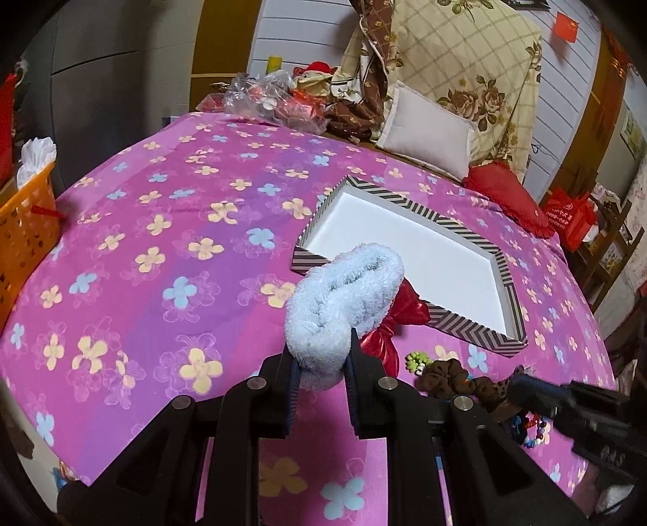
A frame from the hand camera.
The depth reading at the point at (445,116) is 83.7 centimeters.
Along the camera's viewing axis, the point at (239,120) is 64.4 centimeters out.
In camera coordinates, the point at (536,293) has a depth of 39.8 centimeters.
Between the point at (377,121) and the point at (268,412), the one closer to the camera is the point at (268,412).
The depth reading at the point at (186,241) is 28.0 centimeters.
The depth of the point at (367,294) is 11.6 centimeters.
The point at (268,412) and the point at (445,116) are 119.1 centimeters apart.
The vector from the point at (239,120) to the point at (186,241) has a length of 57.5 centimeters.
